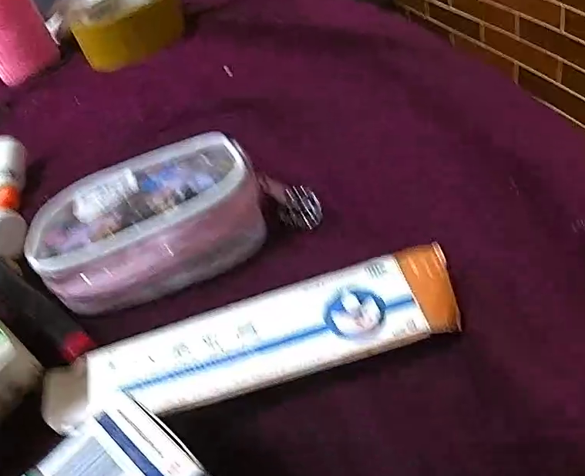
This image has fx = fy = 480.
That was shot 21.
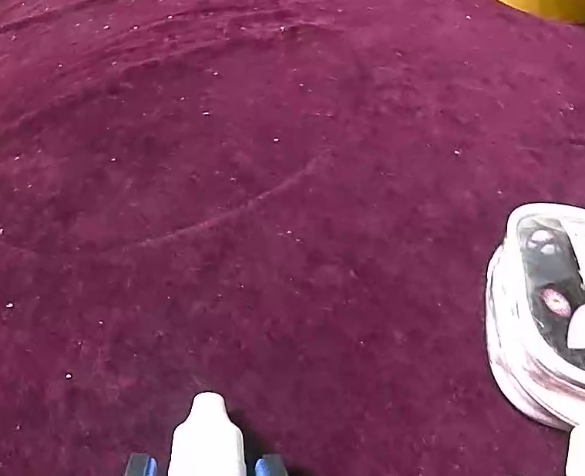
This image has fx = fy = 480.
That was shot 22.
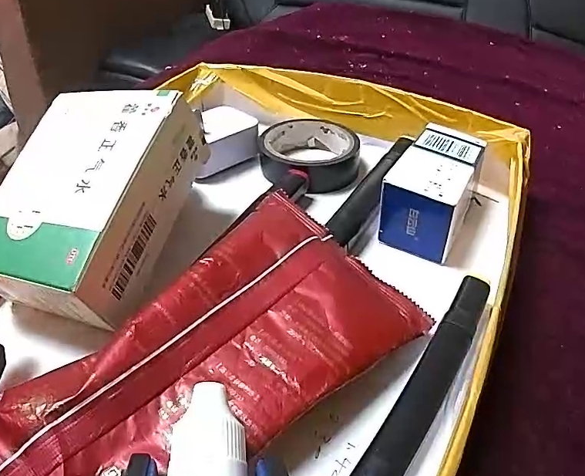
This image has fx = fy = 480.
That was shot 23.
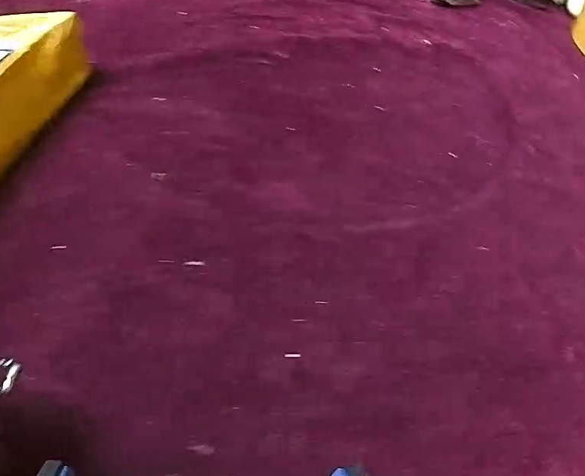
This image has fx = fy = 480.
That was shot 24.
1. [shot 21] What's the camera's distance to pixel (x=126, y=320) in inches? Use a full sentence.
The depth of pixel (x=126, y=320) is 7.2 inches.
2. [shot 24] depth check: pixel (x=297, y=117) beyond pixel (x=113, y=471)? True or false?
true
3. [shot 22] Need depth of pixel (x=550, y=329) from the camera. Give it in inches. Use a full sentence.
Seen from the camera, pixel (x=550, y=329) lies at a depth of 4.2 inches.
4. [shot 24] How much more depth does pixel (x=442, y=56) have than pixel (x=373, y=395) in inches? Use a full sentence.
The distance from the camera to pixel (x=442, y=56) exceeds that to pixel (x=373, y=395) by 5.5 inches.
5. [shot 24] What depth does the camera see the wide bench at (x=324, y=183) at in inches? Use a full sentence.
The scene depth at the wide bench at (x=324, y=183) is 7.8 inches.
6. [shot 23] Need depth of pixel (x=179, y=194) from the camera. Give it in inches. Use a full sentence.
From where the picture was taken, pixel (x=179, y=194) is about 8.2 inches away.
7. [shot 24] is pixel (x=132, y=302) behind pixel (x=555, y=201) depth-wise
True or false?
false
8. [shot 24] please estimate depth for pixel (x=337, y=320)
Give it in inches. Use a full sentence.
The photo places pixel (x=337, y=320) at a depth of 6.2 inches.
